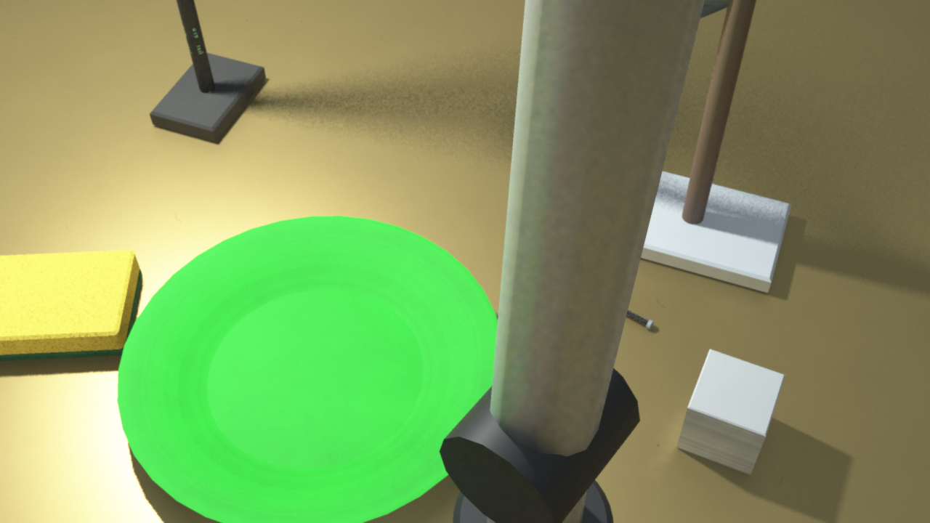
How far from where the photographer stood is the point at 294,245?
73.0cm

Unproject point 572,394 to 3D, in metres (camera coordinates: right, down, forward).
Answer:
(0.044, 0.055, 0.433)

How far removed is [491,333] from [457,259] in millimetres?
87

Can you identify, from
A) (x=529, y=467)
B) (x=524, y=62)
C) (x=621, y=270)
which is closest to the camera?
(x=524, y=62)

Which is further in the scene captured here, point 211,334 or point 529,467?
point 211,334

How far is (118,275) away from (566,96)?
476 mm

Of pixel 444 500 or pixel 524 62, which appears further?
pixel 444 500

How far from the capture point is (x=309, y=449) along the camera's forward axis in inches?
25.18

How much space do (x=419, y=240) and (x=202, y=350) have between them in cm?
16.2

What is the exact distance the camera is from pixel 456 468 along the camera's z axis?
50.5cm

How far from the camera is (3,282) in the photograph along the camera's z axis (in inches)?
27.53

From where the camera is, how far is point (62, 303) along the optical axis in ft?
2.256

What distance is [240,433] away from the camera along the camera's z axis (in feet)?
2.123

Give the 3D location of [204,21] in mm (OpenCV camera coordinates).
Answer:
(-228, -210, 922)

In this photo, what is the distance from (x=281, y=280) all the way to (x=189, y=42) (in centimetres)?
21.3

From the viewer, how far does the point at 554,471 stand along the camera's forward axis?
47.0cm

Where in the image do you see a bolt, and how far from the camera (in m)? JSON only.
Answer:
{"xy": [641, 319], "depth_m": 0.701}

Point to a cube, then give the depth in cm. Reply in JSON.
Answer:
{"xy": [730, 411], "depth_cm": 60.5}

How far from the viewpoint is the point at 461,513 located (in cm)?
57.7
